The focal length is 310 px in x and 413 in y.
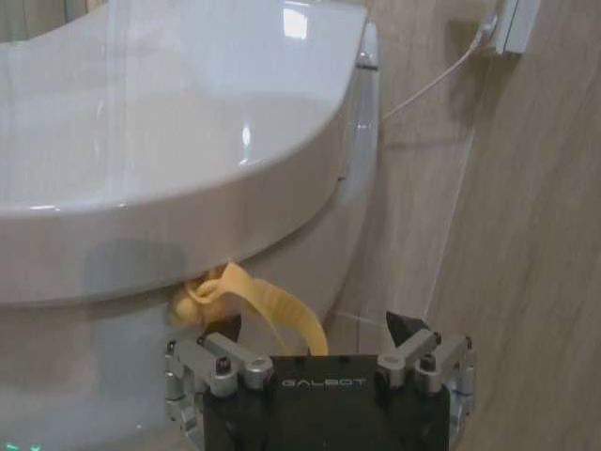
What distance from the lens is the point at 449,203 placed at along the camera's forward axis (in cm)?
69.8

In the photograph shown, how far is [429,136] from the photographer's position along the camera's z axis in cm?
68.1

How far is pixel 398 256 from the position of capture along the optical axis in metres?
0.742

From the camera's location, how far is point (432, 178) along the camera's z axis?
0.696 m

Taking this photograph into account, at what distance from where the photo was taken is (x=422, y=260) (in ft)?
2.405

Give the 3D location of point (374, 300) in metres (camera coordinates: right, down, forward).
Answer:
(0.180, 0.135, 0.777)

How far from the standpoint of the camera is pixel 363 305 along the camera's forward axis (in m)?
0.784

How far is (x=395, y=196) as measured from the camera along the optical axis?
0.721 meters

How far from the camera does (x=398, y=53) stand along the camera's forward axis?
2.171ft

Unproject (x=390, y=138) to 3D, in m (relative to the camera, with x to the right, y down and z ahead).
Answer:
(0.200, -0.159, 0.704)

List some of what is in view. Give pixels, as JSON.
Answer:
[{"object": "yellow strap", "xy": [252, 299]}]
